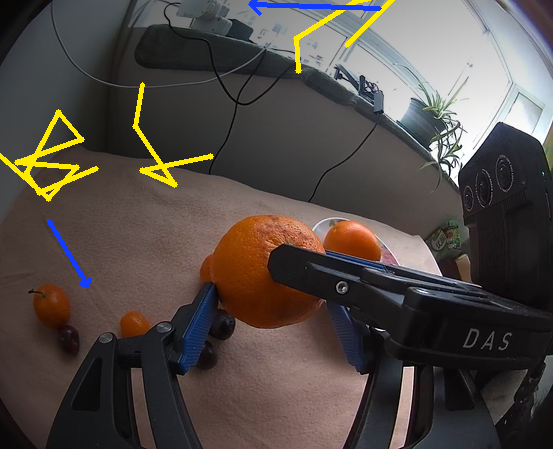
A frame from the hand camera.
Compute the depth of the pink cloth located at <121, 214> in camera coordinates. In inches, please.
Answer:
7.3
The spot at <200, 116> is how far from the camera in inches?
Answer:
13.1
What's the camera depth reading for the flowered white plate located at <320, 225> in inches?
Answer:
10.5
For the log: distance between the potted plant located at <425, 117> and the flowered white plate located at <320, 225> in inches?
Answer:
20.2
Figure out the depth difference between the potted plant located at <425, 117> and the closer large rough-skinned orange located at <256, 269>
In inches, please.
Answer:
12.7
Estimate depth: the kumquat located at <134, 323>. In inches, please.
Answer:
4.7
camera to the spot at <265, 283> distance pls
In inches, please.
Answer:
4.0
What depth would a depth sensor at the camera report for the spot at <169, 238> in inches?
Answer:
7.8
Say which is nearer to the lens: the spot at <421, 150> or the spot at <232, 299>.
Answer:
spot at <232, 299>
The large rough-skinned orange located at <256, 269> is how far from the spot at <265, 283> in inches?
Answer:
0.3
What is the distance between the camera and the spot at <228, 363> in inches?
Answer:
5.8
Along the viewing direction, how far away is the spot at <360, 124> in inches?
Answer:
15.0
